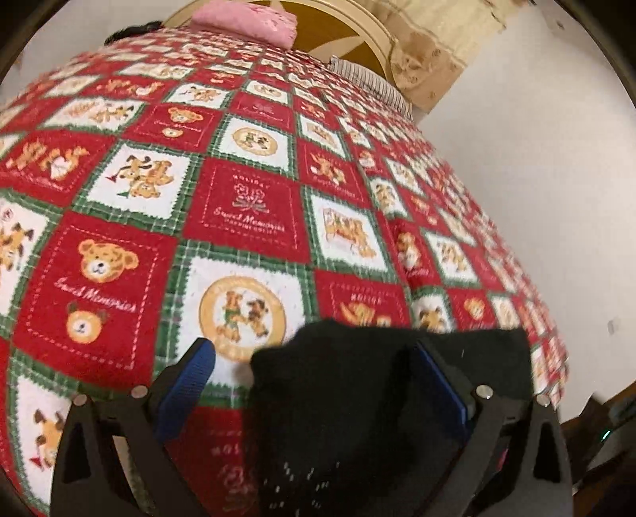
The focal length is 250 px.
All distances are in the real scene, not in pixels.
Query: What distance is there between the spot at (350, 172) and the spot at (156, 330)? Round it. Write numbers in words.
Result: twenty-seven centimetres
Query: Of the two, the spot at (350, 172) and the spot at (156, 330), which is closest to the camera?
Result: the spot at (156, 330)
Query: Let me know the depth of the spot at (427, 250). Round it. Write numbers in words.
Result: twenty-six centimetres
